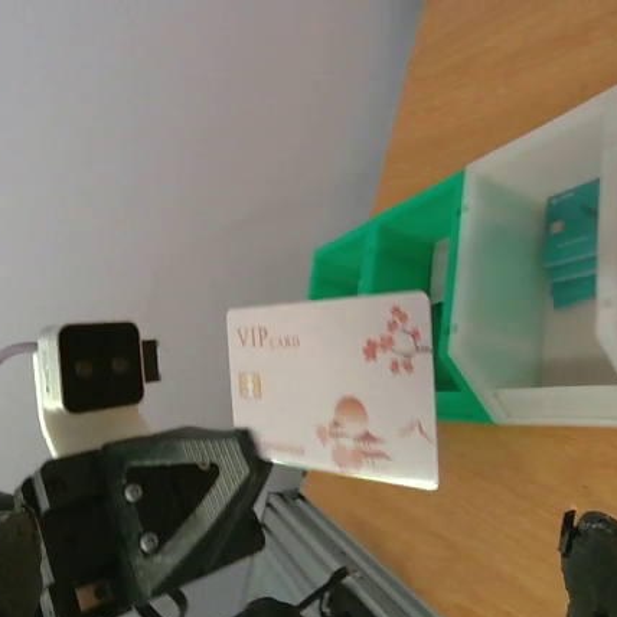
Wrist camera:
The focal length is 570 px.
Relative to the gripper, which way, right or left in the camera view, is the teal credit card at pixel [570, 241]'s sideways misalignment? right
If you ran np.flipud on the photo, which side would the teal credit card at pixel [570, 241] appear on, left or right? right
